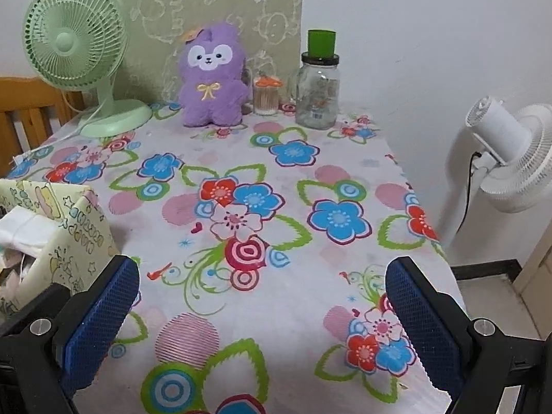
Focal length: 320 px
Prompt: narrower than 50 mm, the purple plush rabbit at (x=213, y=92)? Return JSON.
Response: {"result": false}

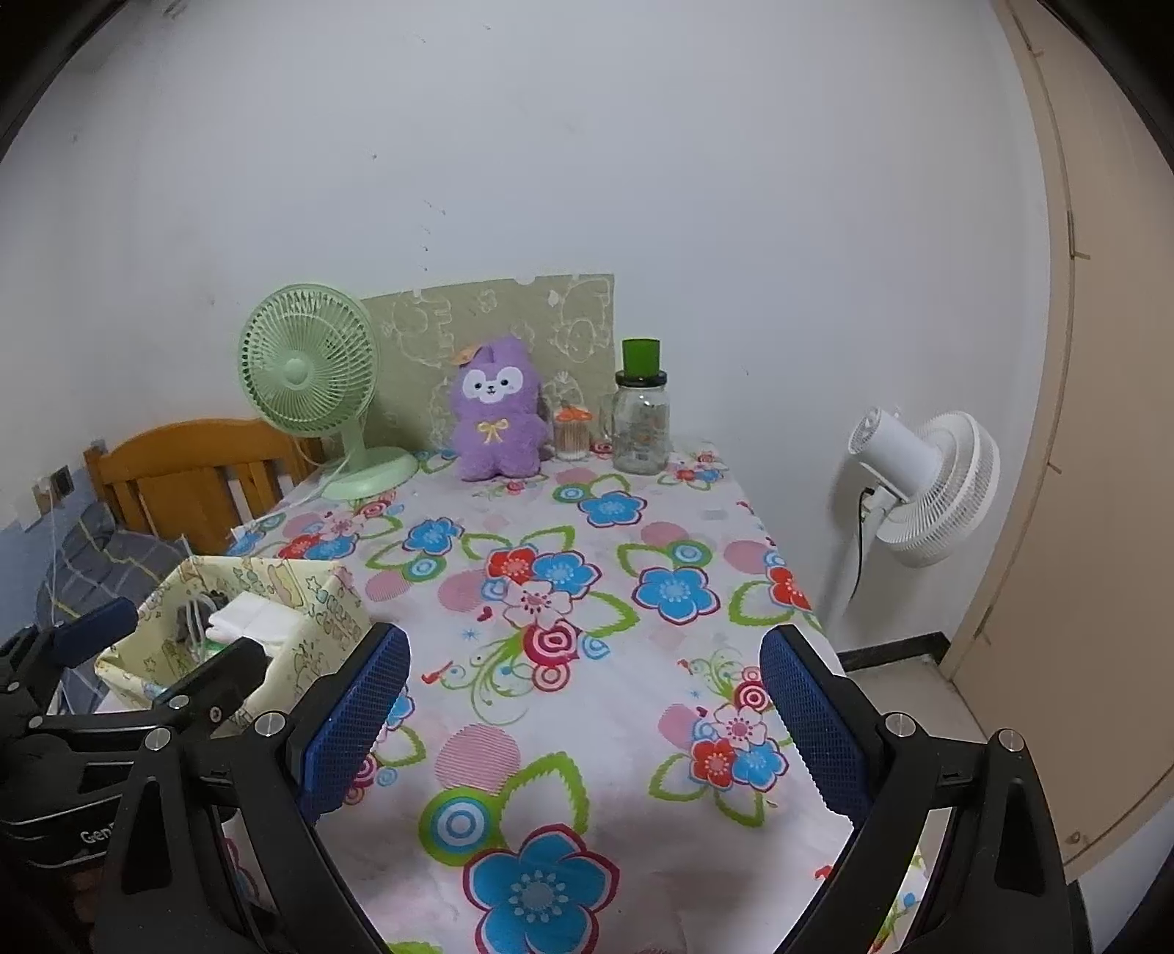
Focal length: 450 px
Prompt: narrower than 60 mm, the purple plush toy at (x=499, y=432)? Return JSON.
Response: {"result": false}

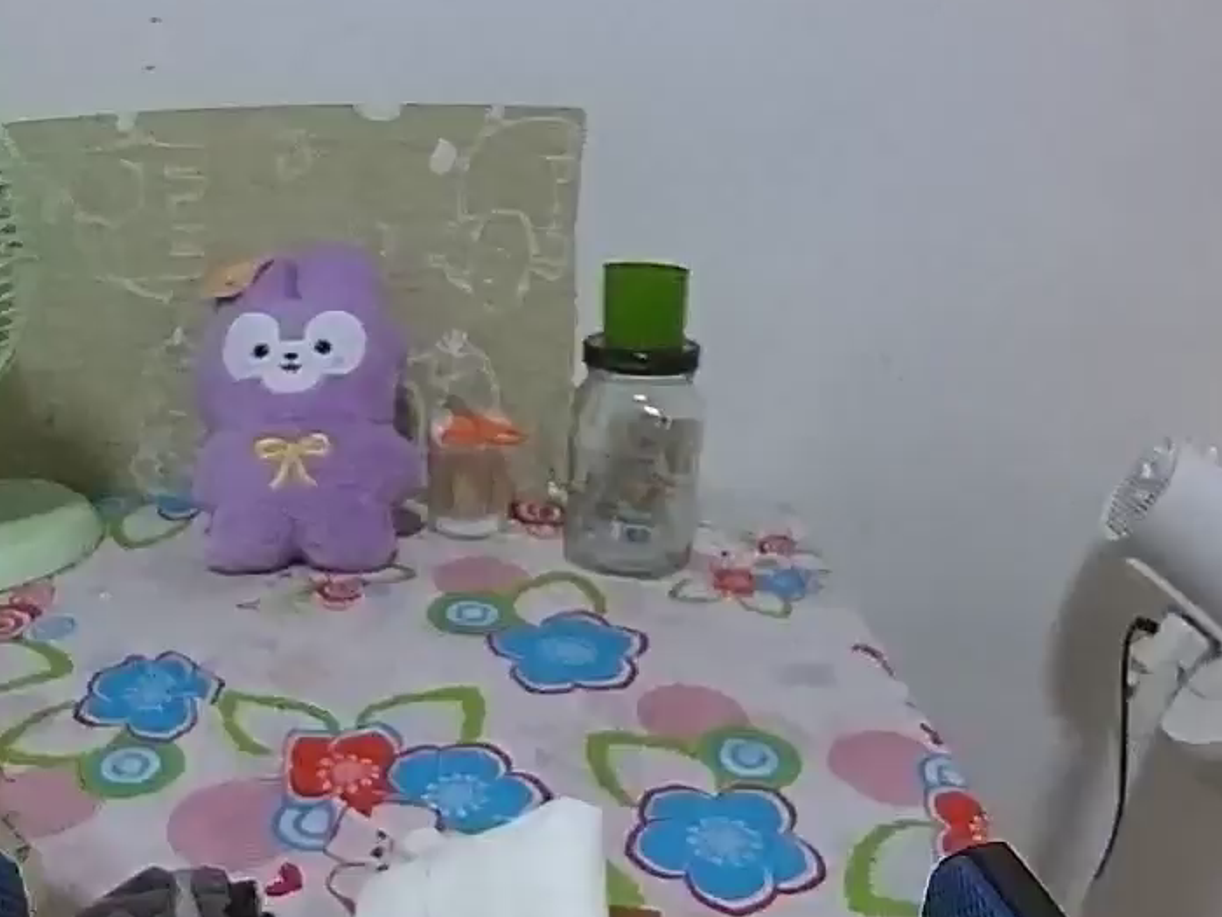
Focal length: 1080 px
Prompt: narrower than 200 mm, the fluffy purple plush animal at (x=304, y=470)? Return JSON.
Response: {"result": true}

